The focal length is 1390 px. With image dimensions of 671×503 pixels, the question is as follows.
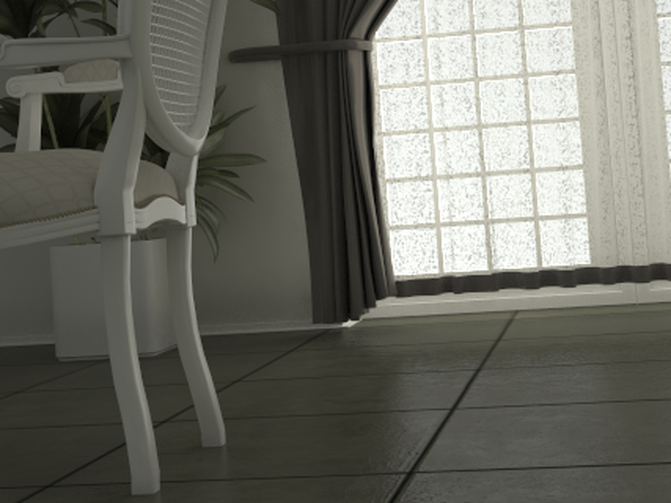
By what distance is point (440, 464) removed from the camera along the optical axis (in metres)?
2.31

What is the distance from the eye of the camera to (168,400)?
3316 mm

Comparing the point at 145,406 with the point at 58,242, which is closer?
the point at 145,406

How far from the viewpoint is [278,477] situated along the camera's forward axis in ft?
7.59

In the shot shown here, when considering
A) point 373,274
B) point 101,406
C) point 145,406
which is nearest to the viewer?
point 145,406

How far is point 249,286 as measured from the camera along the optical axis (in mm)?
4837

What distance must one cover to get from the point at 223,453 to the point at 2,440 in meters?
0.58

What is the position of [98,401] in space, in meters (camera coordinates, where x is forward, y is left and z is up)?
(3.38, 0.57, -0.36)

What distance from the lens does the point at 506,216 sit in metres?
4.63

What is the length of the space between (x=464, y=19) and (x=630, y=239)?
2.99 feet

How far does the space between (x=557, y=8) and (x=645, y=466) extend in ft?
8.45

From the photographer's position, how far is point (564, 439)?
2.45m

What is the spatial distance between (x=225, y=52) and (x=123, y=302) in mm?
2644

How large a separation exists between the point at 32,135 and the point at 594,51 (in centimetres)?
229

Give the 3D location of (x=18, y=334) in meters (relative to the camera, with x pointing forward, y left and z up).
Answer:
(5.01, 1.13, -0.29)

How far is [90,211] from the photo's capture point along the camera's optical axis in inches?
88.7

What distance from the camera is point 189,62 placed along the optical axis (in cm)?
250

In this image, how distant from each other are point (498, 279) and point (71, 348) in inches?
55.0

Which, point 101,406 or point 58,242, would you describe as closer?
point 101,406

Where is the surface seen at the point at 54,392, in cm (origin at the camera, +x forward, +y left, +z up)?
(362, 72, -36)

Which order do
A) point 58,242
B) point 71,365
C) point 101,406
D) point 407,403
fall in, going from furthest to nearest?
1. point 58,242
2. point 71,365
3. point 101,406
4. point 407,403

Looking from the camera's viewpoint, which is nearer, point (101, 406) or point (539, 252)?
point (101, 406)

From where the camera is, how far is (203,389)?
2.62m
